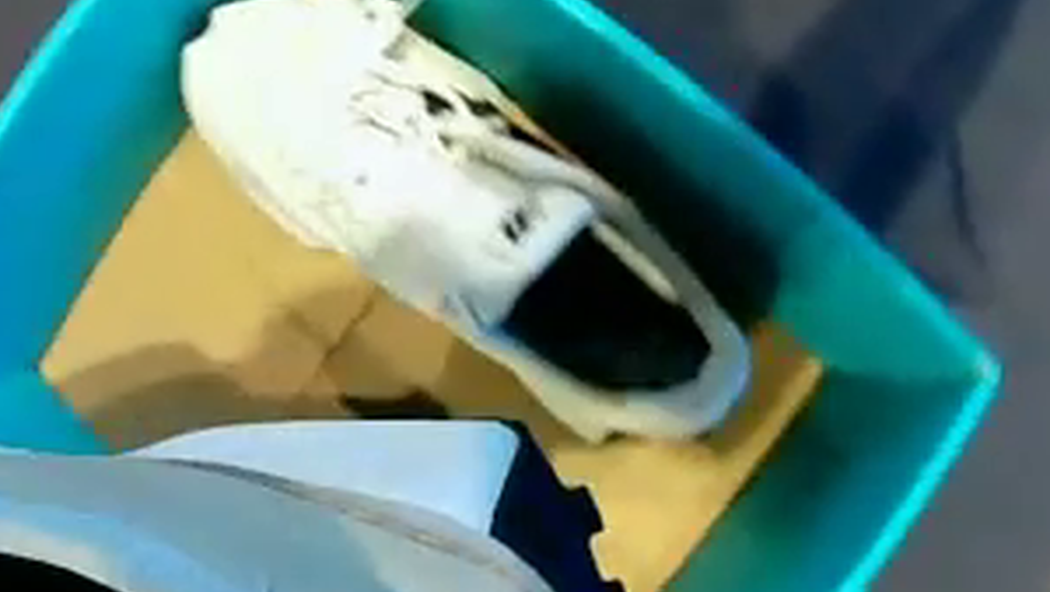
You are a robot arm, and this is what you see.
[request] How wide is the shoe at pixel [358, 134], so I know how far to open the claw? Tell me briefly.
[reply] I'd put it at 0.079 m.
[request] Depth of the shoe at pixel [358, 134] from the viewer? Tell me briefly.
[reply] Estimated at 0.257 m.
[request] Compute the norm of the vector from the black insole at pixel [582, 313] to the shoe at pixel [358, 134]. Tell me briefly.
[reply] The distance is about 0.122 m.
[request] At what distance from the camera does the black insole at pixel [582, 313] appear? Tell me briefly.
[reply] I'd say 0.321 m.
